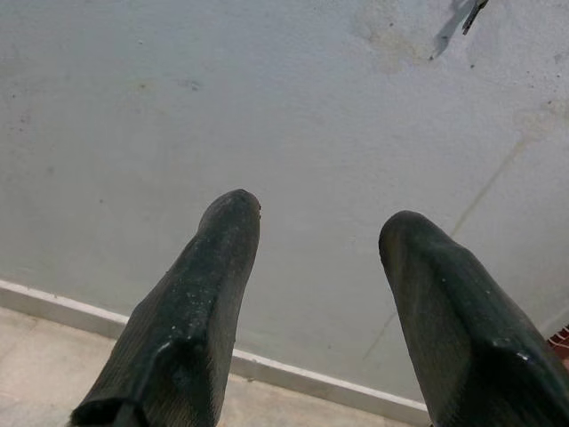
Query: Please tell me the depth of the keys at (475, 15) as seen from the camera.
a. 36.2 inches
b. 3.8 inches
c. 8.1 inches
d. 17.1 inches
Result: d
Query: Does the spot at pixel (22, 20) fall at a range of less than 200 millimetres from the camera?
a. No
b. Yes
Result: a
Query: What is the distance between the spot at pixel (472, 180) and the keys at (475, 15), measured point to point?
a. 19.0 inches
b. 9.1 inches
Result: b
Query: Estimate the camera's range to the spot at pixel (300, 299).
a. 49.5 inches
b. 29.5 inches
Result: b
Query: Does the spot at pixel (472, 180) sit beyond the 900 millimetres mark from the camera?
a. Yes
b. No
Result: b
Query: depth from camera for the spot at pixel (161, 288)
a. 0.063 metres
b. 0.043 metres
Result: a
